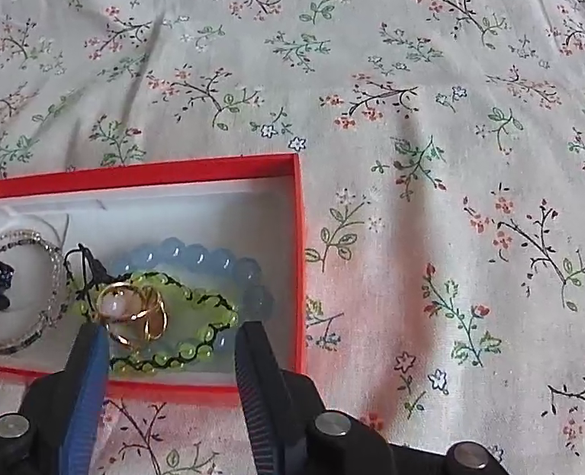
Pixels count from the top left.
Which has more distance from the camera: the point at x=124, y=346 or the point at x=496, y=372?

the point at x=496, y=372

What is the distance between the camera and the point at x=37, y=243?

0.202 meters

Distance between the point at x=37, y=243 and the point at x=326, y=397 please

0.154 meters

